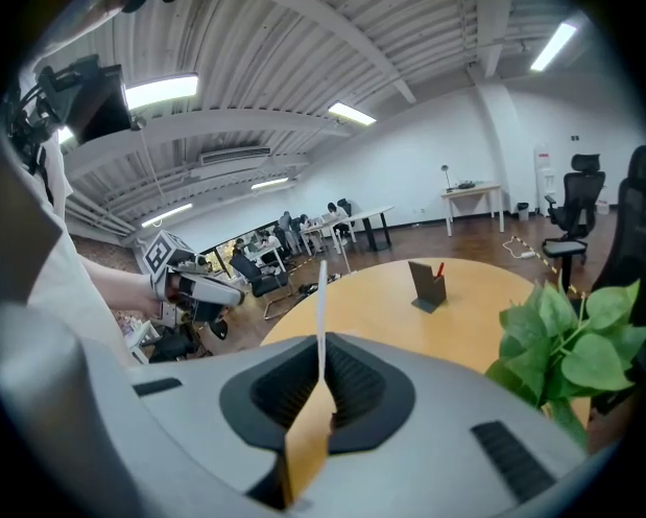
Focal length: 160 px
Input: How far back from the lens is the surface at (258,187)?
Output: about 15.5ft
Input: In this picture, how far from the camera is the surface at (415,238)?
Output: about 9.4ft
Input: How far off is the surface at (460,297) from whoever took this picture?
Output: about 1.4ft
Input: Tell me how far into the scene the surface at (456,177) sits, measured from the camera.
Output: about 7.8ft
Input: Let me know the depth of the surface at (295,261).
Output: about 14.8ft
Input: Say the depth of the surface at (361,258).
Output: about 9.9ft
Input: I want to know how far the surface at (266,181) is from the camera.
Output: about 13.4ft
Input: What is the distance between the surface at (258,187) and the surface at (456,177), measured point to point?
Output: about 17.9ft
